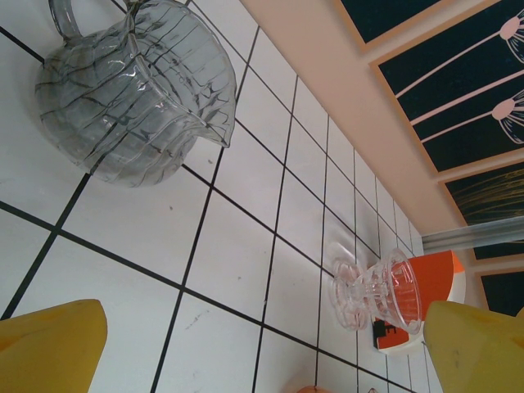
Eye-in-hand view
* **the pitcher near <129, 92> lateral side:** left
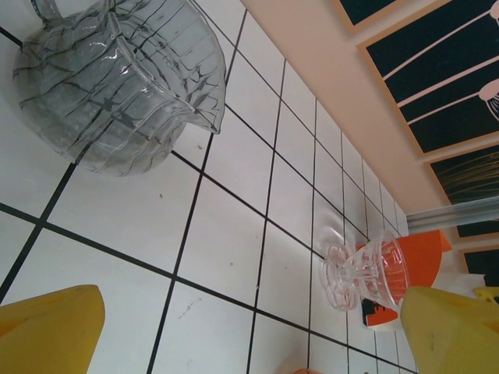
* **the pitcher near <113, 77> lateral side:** left
